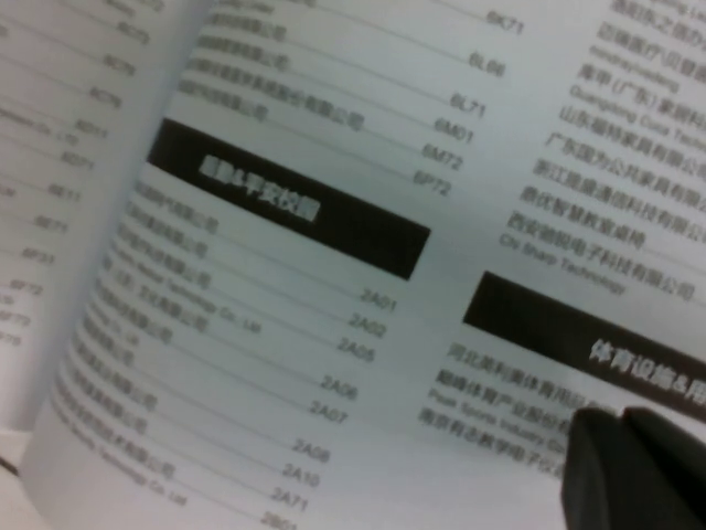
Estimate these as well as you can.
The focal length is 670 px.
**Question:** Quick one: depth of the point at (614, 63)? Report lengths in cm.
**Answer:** 14

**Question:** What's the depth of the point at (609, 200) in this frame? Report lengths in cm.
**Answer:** 14

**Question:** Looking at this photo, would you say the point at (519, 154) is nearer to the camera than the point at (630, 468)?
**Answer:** No.

